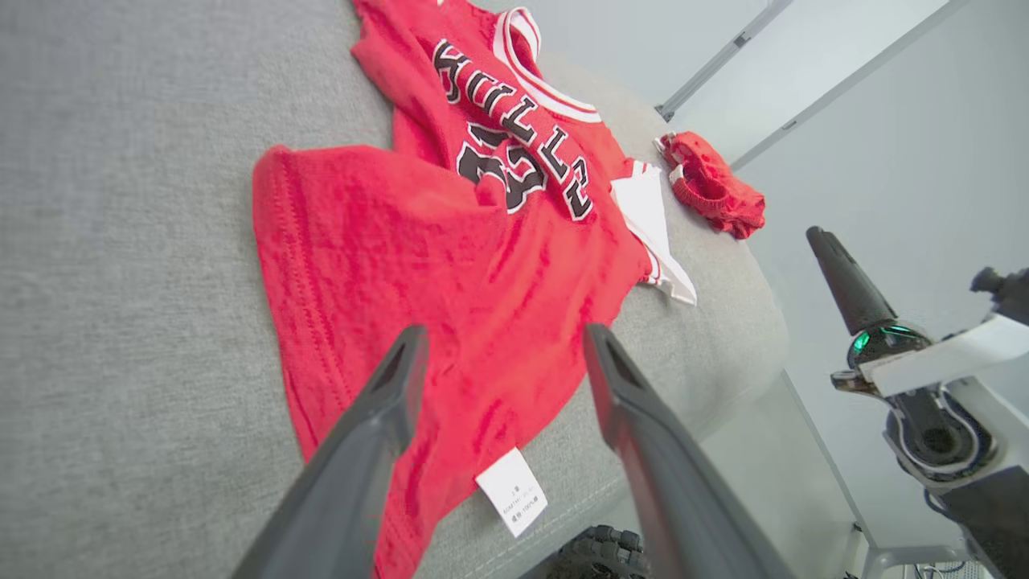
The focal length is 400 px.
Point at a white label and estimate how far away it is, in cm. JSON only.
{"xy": [512, 491], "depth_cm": 18.0}
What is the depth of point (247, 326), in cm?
14.9
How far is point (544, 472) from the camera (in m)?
0.202
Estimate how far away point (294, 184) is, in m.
0.159
